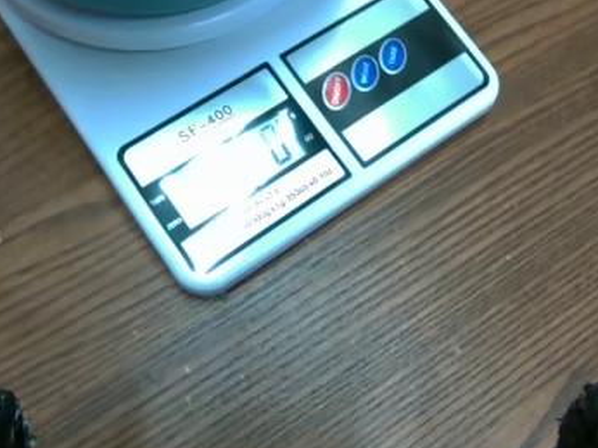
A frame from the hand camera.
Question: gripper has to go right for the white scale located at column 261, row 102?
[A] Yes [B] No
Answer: [B] No

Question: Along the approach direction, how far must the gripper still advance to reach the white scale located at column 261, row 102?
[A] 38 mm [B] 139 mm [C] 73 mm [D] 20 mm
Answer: [B] 139 mm

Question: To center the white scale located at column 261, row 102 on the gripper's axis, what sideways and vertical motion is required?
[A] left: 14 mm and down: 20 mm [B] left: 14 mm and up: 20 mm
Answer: [B] left: 14 mm and up: 20 mm

